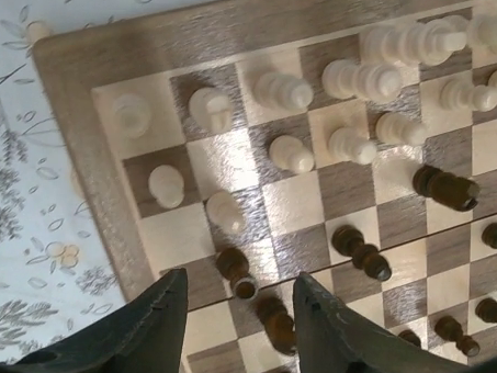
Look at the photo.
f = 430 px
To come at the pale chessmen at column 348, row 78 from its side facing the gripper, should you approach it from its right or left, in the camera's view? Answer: left
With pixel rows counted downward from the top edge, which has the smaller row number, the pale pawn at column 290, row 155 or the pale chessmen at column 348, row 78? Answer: the pale chessmen
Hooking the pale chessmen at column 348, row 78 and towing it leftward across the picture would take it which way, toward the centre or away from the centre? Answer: toward the centre
